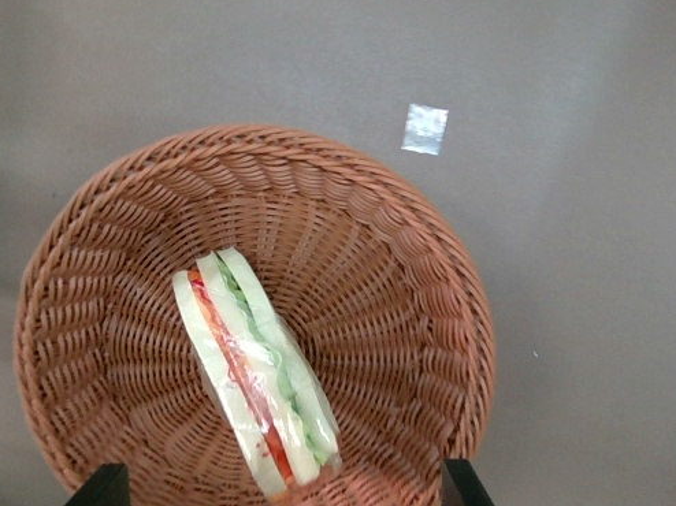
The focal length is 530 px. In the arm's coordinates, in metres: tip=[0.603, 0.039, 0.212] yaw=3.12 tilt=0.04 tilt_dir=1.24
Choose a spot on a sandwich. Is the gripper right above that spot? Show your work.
Sandwich: pixel (256, 376)
Where the gripper would land: (305, 293)
Gap right in the picture ≈ -0.023 m
Gap up in the picture ≈ -0.026 m
Picture right, in the arm's axes = (cos(yaw), sin(yaw)) = (cos(3.12), sin(3.12)) = (-1.000, 0.022)
Picture up, in the arm's axes = (-sin(yaw), cos(yaw)) = (-0.022, -1.000)
Move = gap right · picture right + gap up · picture up = -0.023 · (-1.000, 0.022) + (-0.026) · (-0.022, -1.000) = (0.024, 0.025) m
Target = tip + move = (0.603, 0.039) + (0.024, 0.025) = (0.627, 0.064) m
Length of the move = √(0.024² + 0.025²) = 0.035 m
Lined up (within 0.02 m)? 0.035 ≥ 0.02, so no
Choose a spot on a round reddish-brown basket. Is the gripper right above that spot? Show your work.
Round reddish-brown basket: pixel (100, 241)
Where the gripper would land: (305, 293)
Gap right in the picture ≈ -0.124 m
Gap up in the picture ≈ 0.039 m
Picture right, in the arm's axes = (cos(yaw), sin(yaw)) = (cos(3.12), sin(3.12)) = (-1.000, 0.022)
Picture up, in the arm's axes = (-sin(yaw), cos(yaw)) = (-0.022, -1.000)
Move = gap right · picture right + gap up · picture up = -0.124 · (-1.000, 0.022) + 0.039 · (-0.022, -1.000) = (0.123, -0.042) m
Target = tip + move = (0.603, 0.039) + (0.123, -0.042) = (0.726, -0.003) m
Length of the move = √(0.123² + (-0.042)²) = 0.130 m
Lined up (within 0.02 m)? 0.130 ≥ 0.02, so no
